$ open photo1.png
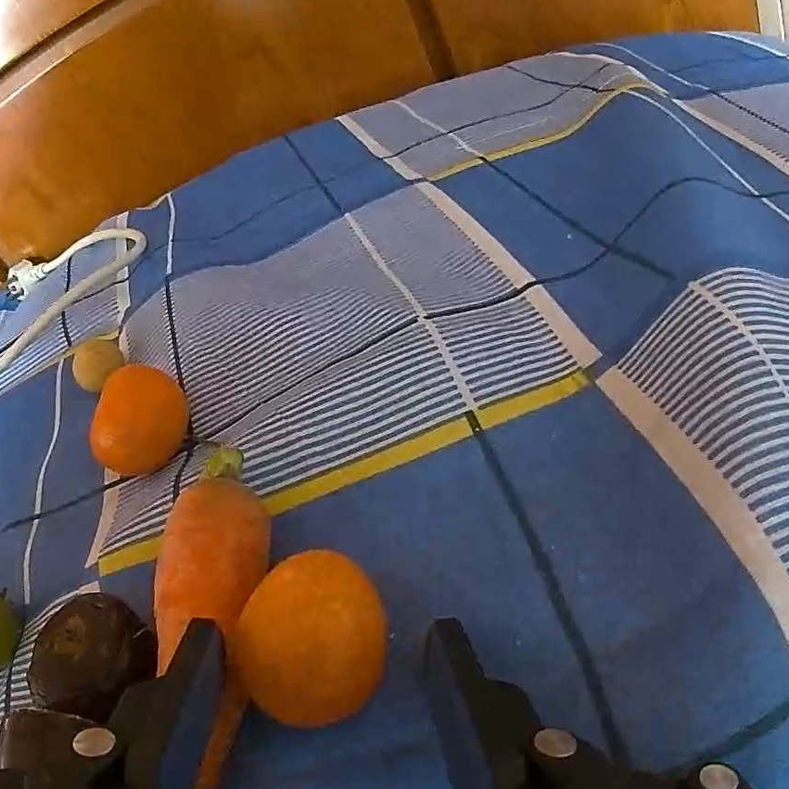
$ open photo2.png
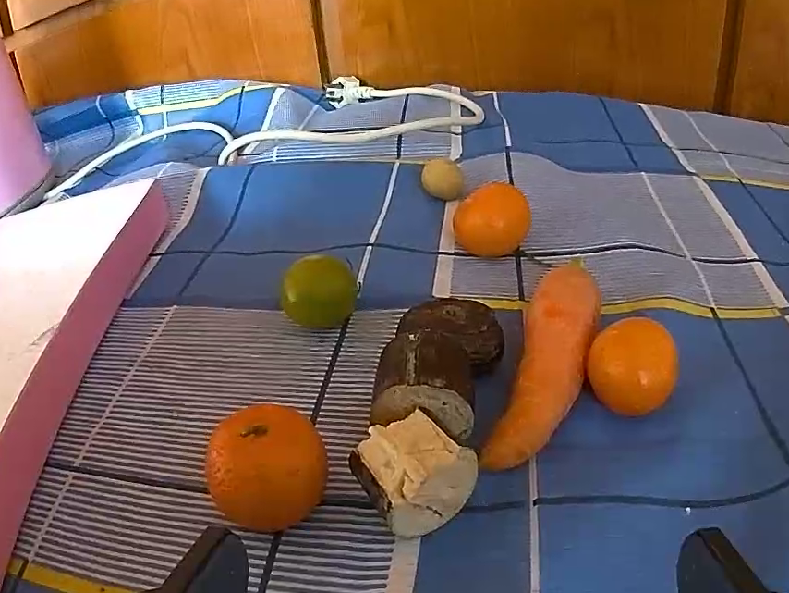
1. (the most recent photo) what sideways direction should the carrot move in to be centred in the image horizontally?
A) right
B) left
B
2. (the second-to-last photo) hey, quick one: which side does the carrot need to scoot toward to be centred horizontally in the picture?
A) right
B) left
A
